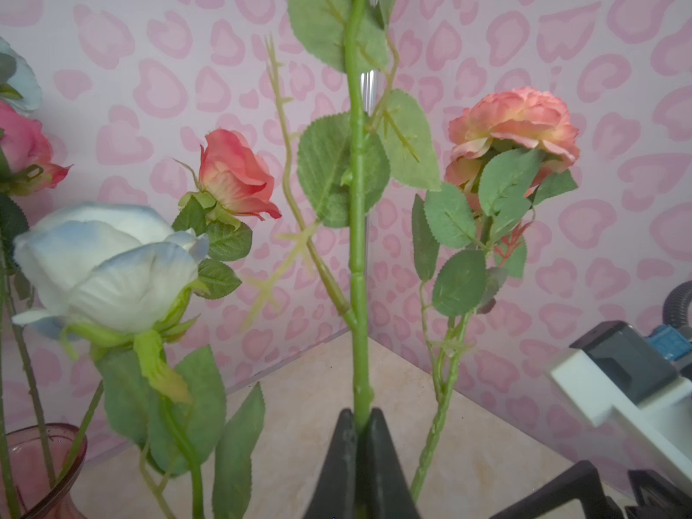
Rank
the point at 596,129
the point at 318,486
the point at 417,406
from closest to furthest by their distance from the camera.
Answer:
the point at 318,486 < the point at 596,129 < the point at 417,406

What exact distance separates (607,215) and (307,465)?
0.58m

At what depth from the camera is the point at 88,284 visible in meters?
0.11

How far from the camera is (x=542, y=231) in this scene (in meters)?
0.48

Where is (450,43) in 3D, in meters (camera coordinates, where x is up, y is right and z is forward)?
(0.380, 0.197, 0.536)

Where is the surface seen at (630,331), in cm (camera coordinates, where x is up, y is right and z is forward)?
(-3.3, 13.9, 13.5)

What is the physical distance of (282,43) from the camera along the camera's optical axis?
1.789ft

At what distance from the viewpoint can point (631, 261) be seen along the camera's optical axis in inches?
16.06

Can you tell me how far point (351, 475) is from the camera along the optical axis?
6.8 centimetres

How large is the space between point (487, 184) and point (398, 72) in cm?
57.2

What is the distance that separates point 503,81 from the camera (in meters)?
0.49

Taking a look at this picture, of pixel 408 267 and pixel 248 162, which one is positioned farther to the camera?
pixel 408 267

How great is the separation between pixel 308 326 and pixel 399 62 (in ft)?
1.98

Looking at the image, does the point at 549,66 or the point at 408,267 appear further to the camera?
the point at 408,267

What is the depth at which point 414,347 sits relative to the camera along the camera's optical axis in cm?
73.7

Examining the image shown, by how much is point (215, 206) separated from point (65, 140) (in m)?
0.31

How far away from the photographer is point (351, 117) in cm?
9.7
